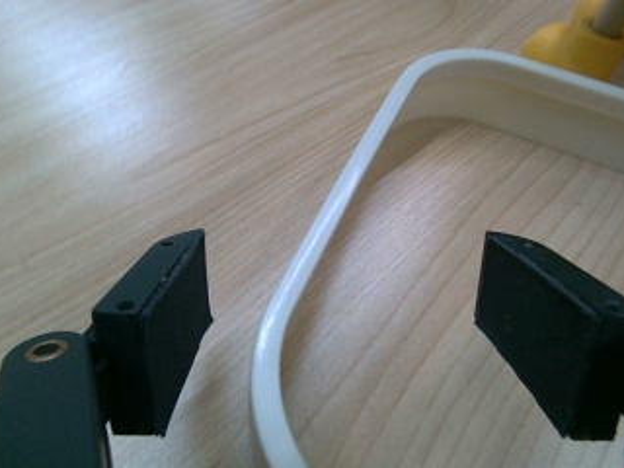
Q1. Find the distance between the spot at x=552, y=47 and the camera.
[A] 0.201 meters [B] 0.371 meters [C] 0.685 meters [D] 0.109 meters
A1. A

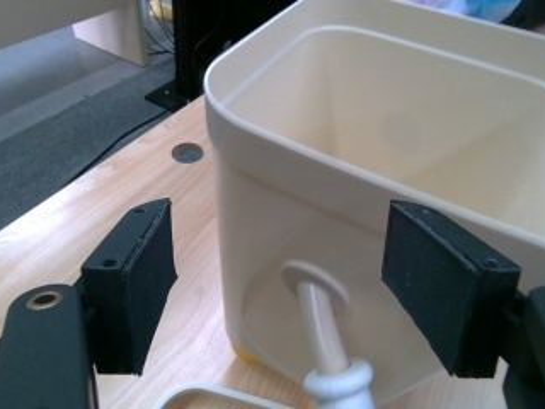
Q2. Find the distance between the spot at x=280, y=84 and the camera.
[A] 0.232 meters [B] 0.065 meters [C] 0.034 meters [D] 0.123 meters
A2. A

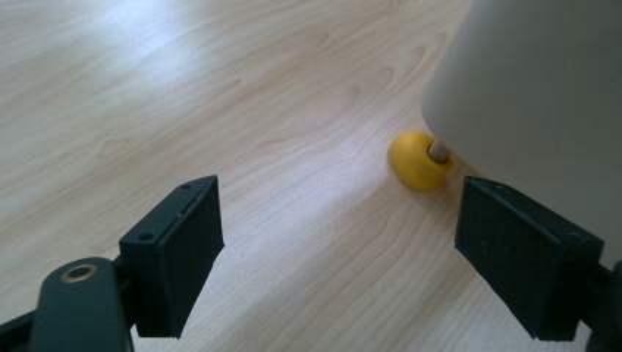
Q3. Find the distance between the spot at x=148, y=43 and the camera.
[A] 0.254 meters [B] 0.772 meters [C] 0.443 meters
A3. A

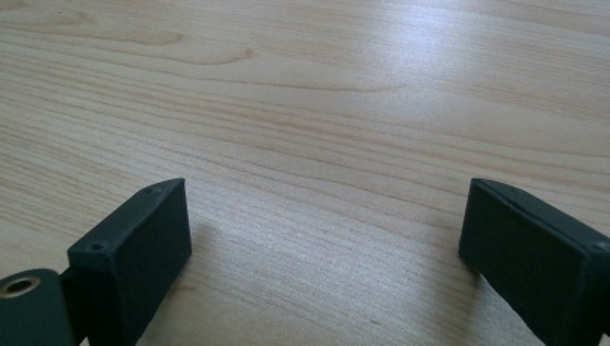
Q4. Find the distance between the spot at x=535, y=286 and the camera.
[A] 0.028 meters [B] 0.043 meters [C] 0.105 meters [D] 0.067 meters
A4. D

